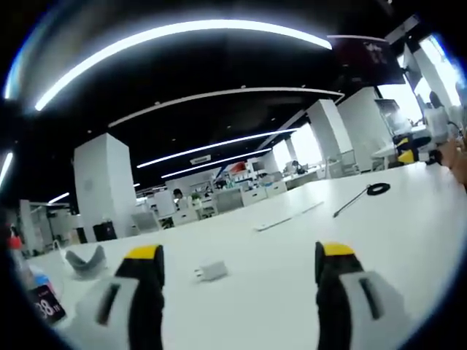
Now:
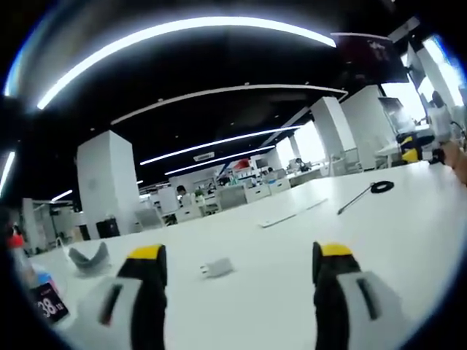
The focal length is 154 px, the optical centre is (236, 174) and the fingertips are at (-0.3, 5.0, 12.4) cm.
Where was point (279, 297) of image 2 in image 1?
[274, 301]
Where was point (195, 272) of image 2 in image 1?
[190, 275]
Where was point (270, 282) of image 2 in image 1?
[265, 286]
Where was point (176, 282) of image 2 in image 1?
[171, 285]
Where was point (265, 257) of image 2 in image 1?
[260, 261]
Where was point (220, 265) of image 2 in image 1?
[214, 268]
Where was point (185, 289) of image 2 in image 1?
[181, 291]
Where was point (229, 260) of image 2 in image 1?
[224, 263]
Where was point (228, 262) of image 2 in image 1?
[223, 265]
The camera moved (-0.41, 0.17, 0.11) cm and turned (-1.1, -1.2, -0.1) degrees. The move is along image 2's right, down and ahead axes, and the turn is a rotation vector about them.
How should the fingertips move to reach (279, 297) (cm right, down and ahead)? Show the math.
Same point in image 1: (274, 301)
Lens distortion: too large to triangulate
Depth by eye ≈ 15.1 cm
Right of the camera ≈ 5.9 cm
Down from the camera ≈ 16.6 cm
Offset = (right, down, depth) - fingertips = (5.9, 16.6, 15.1) - (-0.3, 5.0, 12.4) = (6.2, 11.6, 2.7) cm
If I closed now, would that point be between the fingertips? no
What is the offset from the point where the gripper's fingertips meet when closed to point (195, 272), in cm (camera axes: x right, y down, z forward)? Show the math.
Same point in image 1: (190, 275)
Lens distortion: too large to triangulate
Depth by eye ≈ 28.4 cm
Right of the camera ≈ -9.0 cm
Down from the camera ≈ 21.8 cm
Offset = (right, down, depth) - fingertips = (-9.0, 21.8, 28.4) - (-0.3, 5.0, 12.4) = (-8.7, 16.8, 16.0) cm
If I closed now, would that point be between the fingertips? no
